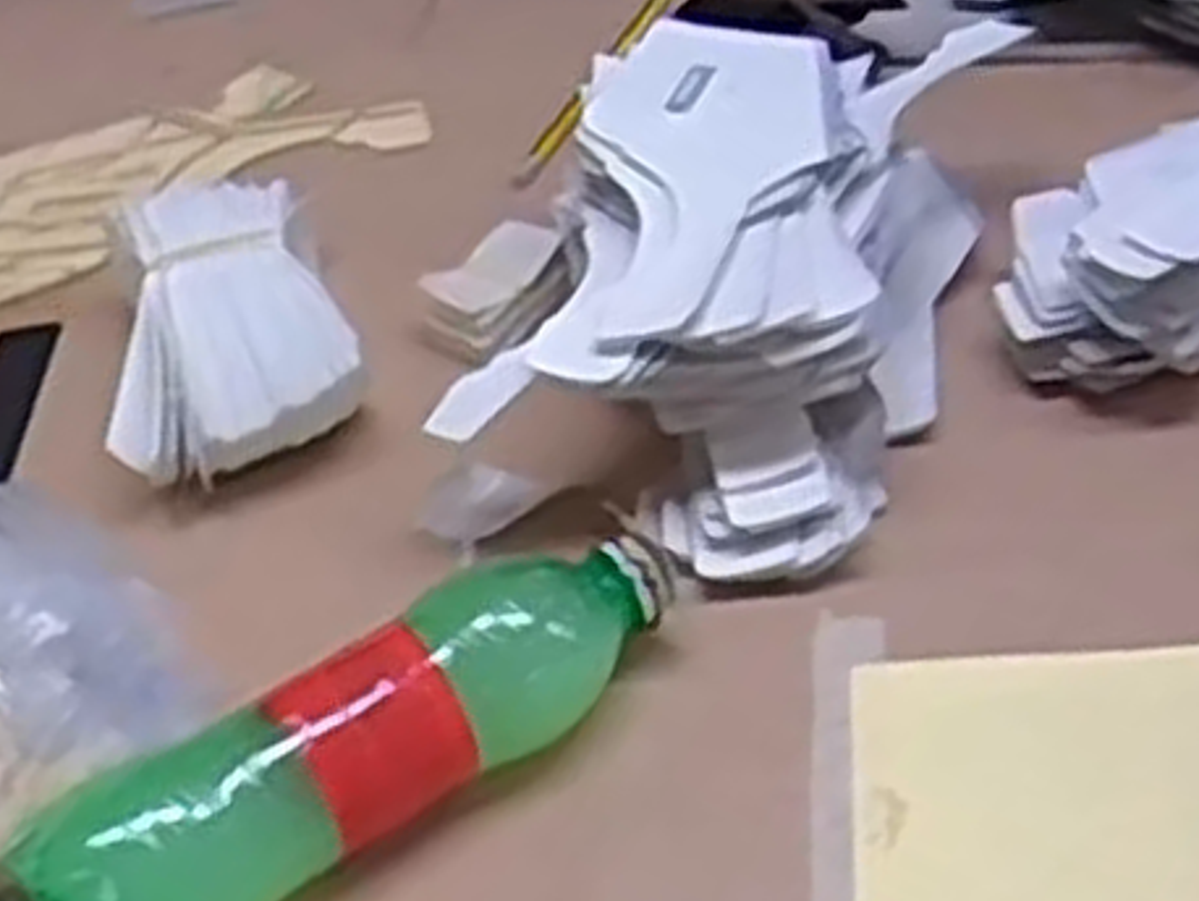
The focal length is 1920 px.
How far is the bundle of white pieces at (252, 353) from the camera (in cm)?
72.9
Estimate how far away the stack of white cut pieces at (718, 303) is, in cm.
72.9
